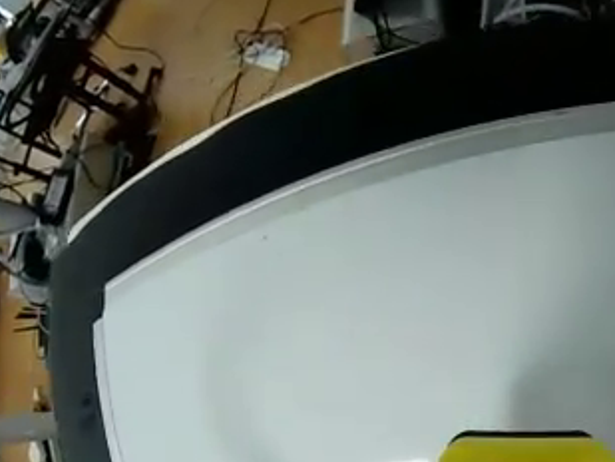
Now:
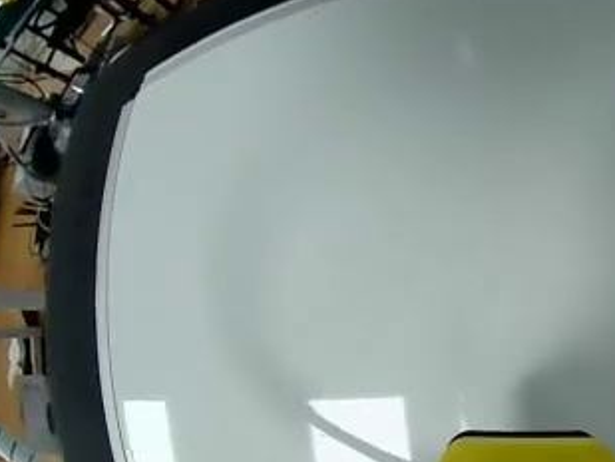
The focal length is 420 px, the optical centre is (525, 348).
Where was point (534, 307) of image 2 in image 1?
out of view
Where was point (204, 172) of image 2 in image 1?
[204, 445]
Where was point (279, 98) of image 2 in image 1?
[255, 372]
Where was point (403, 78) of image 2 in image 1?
[384, 359]
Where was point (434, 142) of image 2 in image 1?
[439, 443]
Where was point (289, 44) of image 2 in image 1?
[244, 292]
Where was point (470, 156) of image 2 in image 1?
hidden
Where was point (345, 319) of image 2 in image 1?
out of view
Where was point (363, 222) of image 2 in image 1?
out of view
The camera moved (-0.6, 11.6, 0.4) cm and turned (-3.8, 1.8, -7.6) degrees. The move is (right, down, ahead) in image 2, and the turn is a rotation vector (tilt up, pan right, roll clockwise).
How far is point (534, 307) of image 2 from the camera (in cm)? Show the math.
Same point in image 1: out of view, so can't triangulate
Estimated depth: about 17.2 cm
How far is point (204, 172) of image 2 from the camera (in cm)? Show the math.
Same point in image 1: (204, 445)
Lens distortion: too large to triangulate
Estimated depth: about 16.7 cm
